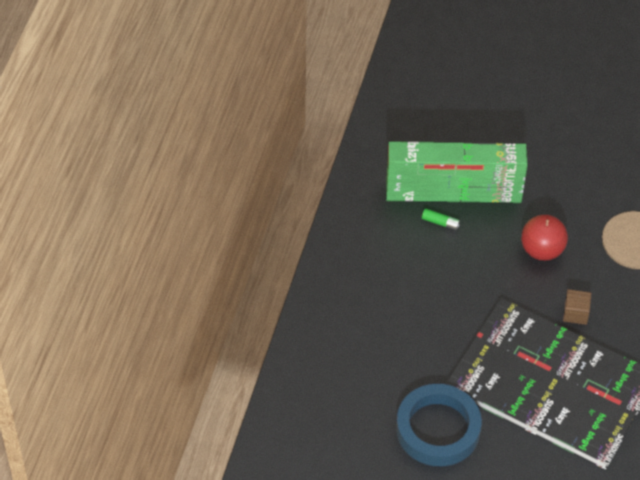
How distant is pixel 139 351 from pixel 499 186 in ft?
1.921

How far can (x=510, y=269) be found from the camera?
2602mm

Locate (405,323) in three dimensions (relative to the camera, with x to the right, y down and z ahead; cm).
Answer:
(11.3, 11.0, 254.9)

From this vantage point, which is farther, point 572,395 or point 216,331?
point 216,331

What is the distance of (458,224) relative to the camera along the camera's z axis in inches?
103.68

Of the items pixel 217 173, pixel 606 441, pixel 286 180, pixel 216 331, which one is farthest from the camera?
pixel 286 180

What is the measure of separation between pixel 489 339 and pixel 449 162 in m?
0.251

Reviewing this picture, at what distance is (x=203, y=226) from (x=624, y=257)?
73.7 cm

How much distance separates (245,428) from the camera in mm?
2453

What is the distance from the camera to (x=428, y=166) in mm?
2605

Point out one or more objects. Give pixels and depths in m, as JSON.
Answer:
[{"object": "block", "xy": [577, 306], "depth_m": 2.531}, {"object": "battery", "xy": [440, 219], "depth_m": 2.634}]

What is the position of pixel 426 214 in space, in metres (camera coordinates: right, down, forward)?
(0.145, -0.035, 2.638)

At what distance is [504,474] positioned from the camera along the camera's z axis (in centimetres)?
241.8

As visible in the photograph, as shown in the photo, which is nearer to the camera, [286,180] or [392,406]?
[392,406]

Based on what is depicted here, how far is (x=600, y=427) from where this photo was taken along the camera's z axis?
244.4 cm

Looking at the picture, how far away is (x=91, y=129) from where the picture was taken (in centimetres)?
230.6

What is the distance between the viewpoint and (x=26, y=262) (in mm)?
2174

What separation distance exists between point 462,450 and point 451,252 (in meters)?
0.321
